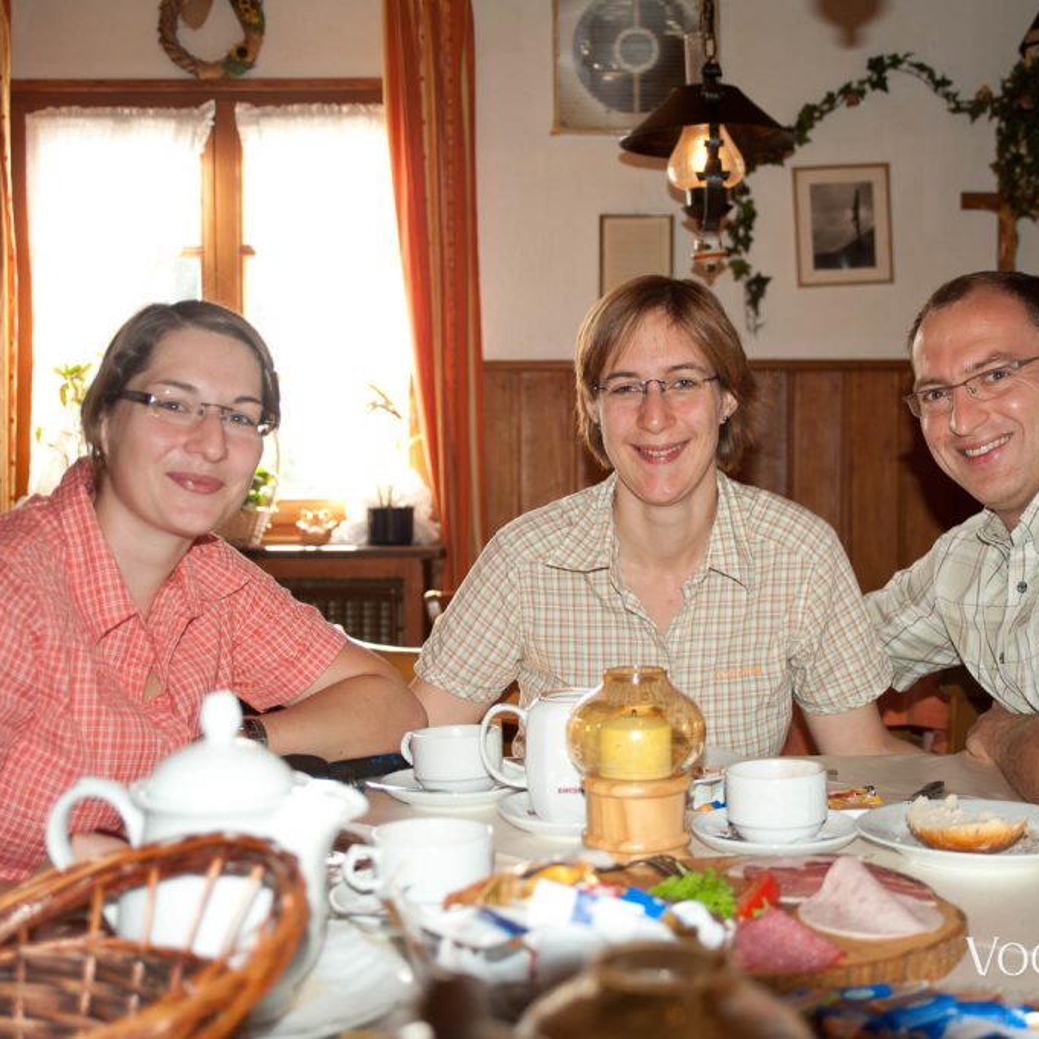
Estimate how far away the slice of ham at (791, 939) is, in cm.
97.4
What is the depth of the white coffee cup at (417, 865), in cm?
107.1
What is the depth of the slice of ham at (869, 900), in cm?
108.6
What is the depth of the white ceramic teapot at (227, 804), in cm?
90.0
